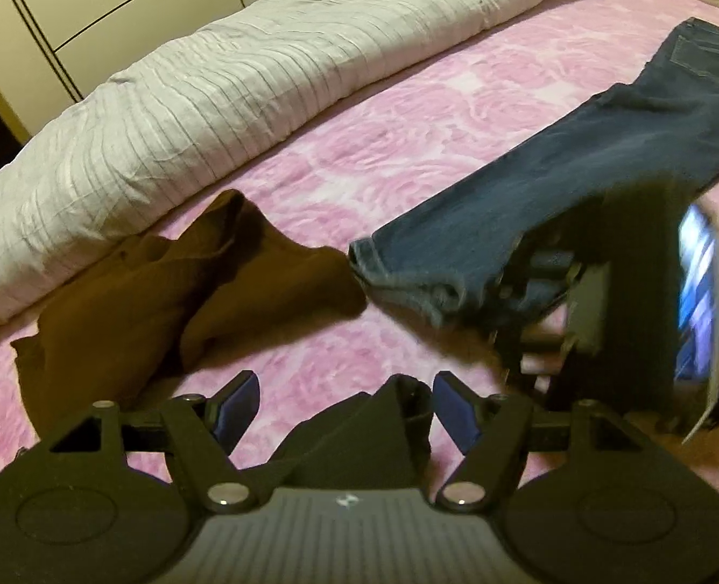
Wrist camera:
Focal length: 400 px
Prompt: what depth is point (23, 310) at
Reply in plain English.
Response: It's about 0.454 metres away.

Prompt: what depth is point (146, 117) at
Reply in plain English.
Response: It's about 0.443 metres away.

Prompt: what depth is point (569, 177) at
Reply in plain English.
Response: It's about 0.357 metres away.

